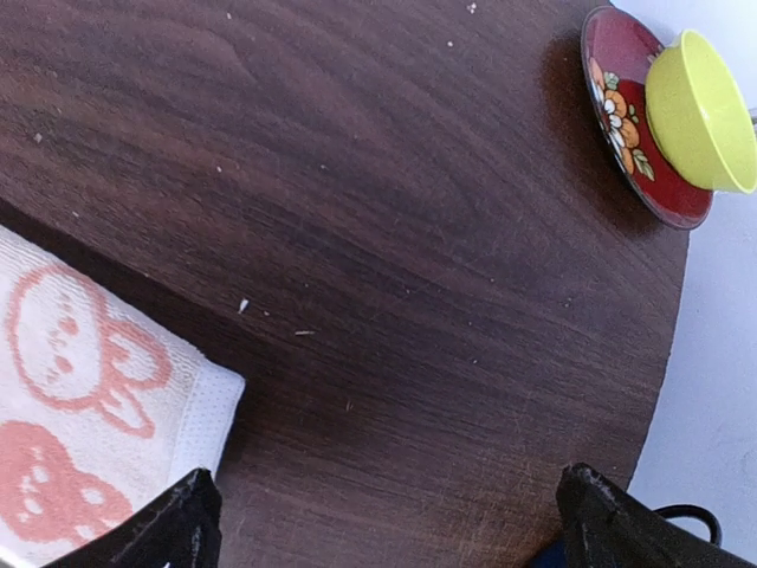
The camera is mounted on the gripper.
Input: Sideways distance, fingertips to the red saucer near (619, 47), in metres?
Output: right: 0.153 m
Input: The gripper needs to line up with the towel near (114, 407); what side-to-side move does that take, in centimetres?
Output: left: 8.9 cm
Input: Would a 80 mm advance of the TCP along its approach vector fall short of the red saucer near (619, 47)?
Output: yes
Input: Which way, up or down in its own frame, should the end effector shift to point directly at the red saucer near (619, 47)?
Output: up
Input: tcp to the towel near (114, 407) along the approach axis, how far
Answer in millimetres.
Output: about 17 mm
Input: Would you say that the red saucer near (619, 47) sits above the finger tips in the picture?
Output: yes
